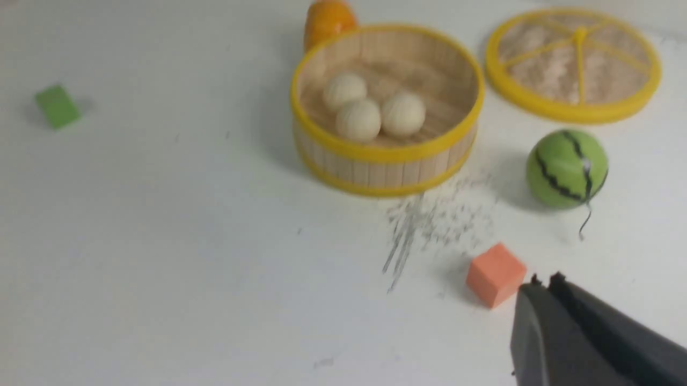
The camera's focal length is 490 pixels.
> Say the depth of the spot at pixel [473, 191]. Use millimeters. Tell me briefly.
Looks like 542 millimetres.
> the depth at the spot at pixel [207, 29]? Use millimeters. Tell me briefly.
Somewhere near 775 millimetres.
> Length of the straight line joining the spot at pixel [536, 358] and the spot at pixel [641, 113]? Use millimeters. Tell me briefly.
They're about 633 millimetres apart.
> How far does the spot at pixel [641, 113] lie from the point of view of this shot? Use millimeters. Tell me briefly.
The camera is 609 millimetres from the spot at pixel [641, 113].
